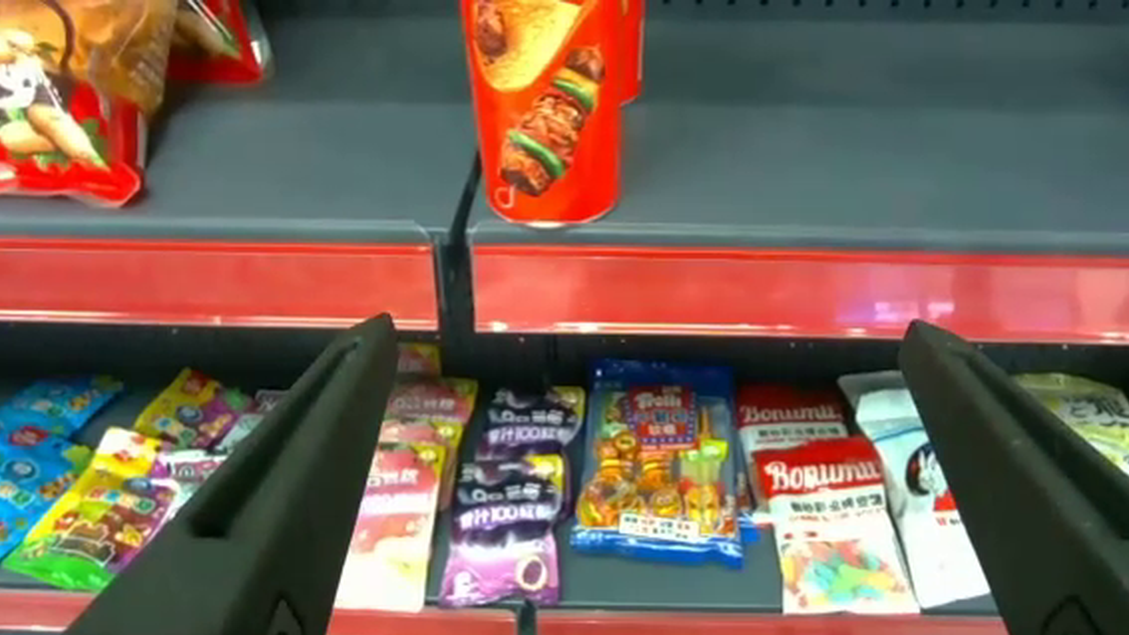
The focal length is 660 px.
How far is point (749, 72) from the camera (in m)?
0.43
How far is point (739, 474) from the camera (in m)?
0.66
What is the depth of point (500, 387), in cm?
73.9
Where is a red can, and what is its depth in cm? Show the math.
Pixel: (552, 110)
Endpoints: (476, 113), (620, 113)
Apparent size = 620 − 476 = 144 px
Real size ≈ 6.0 cm
Depth = focal length × real size ÷ apparent size = 660 × 6.0 ÷ 144 = 27.5 cm
